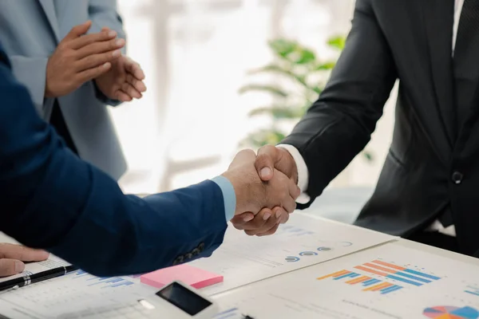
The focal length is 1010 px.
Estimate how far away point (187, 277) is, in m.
1.57
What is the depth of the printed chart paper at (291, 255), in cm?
170.9
